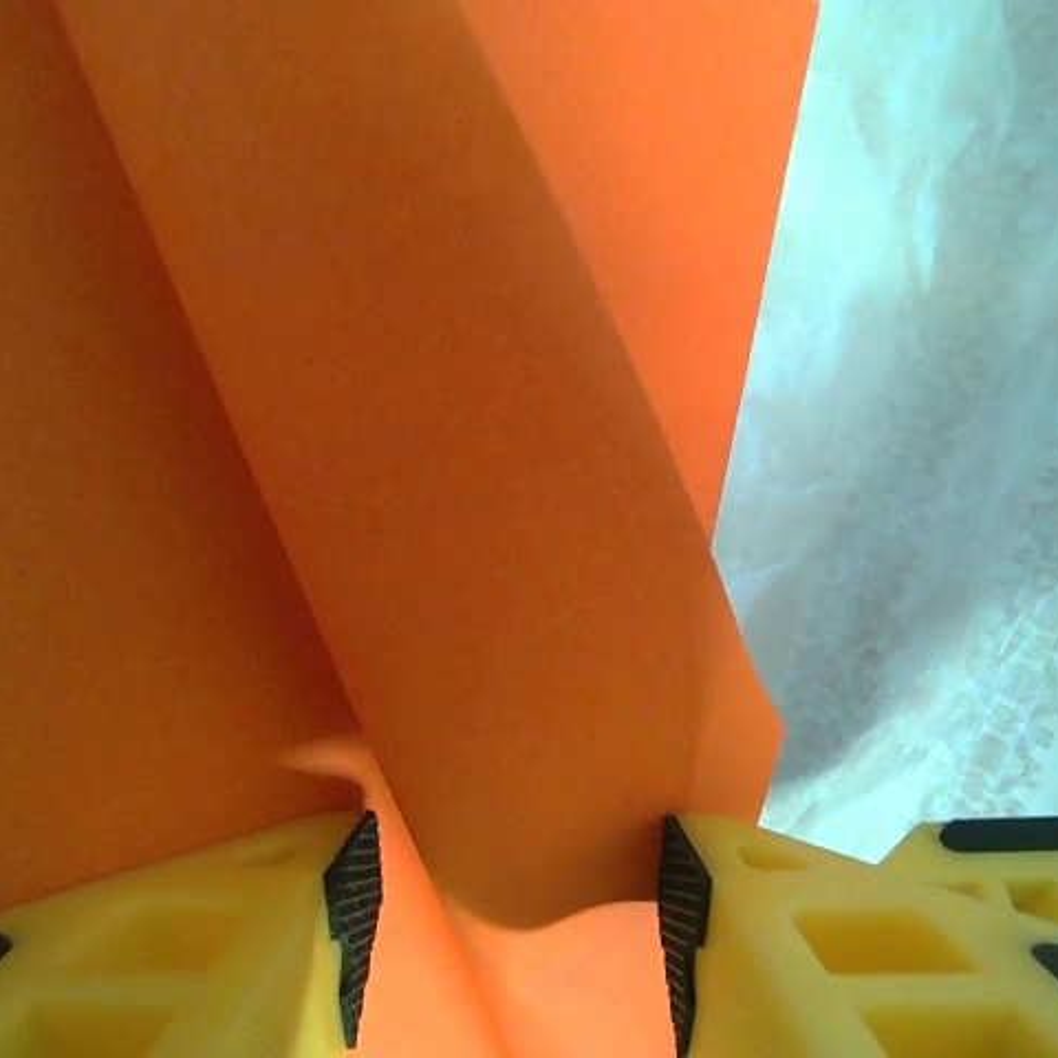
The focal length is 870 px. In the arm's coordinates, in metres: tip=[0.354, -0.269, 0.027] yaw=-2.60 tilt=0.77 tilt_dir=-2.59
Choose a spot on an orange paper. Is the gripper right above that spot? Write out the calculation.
Orange paper: pixel (483, 554)
Going straight down, the gripper lands at: (517, 852)
Error right in the image ≈ -0.003 m
Error up in the image ≈ 0.037 m
Image right, in the arm's axes = (cos(yaw), sin(yaw)) = (cos(-2.60), sin(-2.60)) = (-0.857, -0.516)
Image up, in the arm's axes = (-sin(yaw), cos(yaw)) = (0.516, -0.857)
Move = error right × image right + error up × image up = -0.003 × (-0.857, -0.516) + 0.037 × (0.516, -0.857) = (0.022, -0.030) m
Target = tip + move = (0.354, -0.269) + (0.022, -0.030) = (0.376, -0.299) m
Length of the move = √(0.022² + (-0.030)²) = 0.037 m
Lined up (within 0.02 m)? 0.037 ≥ 0.02, so no
